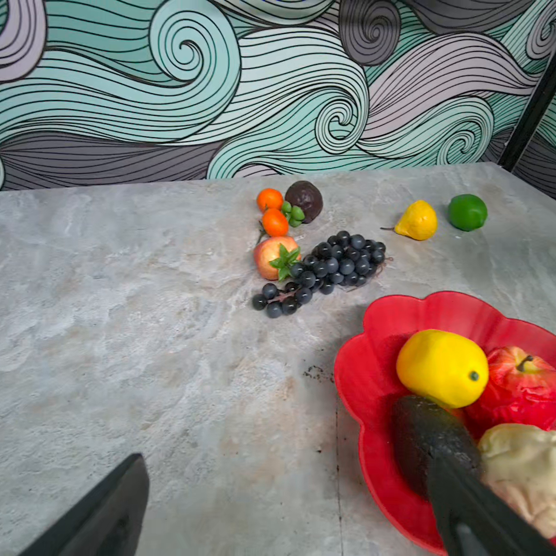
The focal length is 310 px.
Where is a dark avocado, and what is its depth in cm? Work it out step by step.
Location: (429, 433)
Edge pixels: (395, 454), (465, 429)
Span in pixels = √((465 − 395)² + (454 − 429)²) = 74 px
Real span ≈ 5.7 cm
Distance from the camera = focal length × real span / span in pixels = 310 × 5.7 / 74 = 23.9 cm
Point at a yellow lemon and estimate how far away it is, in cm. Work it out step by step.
Location: (441, 362)
Edge pixels: (428, 398), (458, 335)
Span in pixels = √((458 − 428)² + (398 − 335)²) = 70 px
Real span ≈ 5.6 cm
Distance from the camera = focal length × real span / span in pixels = 310 × 5.6 / 70 = 24.8 cm
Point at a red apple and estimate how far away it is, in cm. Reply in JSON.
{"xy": [524, 392], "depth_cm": 24.6}
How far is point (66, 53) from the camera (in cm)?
45.2
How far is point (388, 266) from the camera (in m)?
0.455
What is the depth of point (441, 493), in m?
0.086
